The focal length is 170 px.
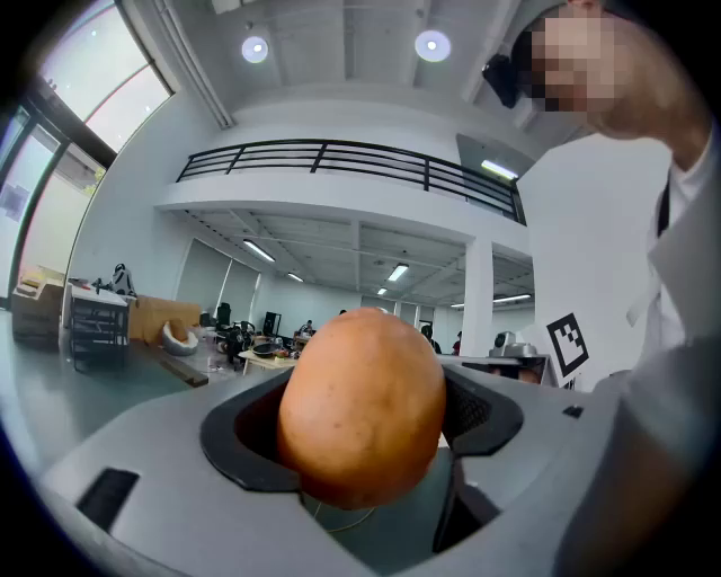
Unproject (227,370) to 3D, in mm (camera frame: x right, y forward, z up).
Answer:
(-2541, 2517, -1576)

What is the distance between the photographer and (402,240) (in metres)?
2.62

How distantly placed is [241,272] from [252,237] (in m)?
2.99

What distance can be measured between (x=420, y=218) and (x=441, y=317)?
600.4 cm

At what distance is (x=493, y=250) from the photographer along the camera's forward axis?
1.82 m

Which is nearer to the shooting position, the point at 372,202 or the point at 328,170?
the point at 372,202

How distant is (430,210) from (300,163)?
1.84m

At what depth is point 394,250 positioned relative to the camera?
9.957 ft

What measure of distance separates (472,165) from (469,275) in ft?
13.42

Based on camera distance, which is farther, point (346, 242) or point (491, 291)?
point (346, 242)

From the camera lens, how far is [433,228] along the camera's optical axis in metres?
1.70

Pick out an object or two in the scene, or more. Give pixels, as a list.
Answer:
- food (361, 411)

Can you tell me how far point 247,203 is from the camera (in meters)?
1.73

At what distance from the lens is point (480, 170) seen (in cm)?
357.1

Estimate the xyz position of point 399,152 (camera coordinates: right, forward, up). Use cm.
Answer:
(52.4, 201.3, 189.2)

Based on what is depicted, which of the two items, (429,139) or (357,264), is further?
(357,264)

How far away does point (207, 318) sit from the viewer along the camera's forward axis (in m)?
3.74

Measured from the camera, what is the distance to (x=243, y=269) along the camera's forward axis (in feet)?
17.08
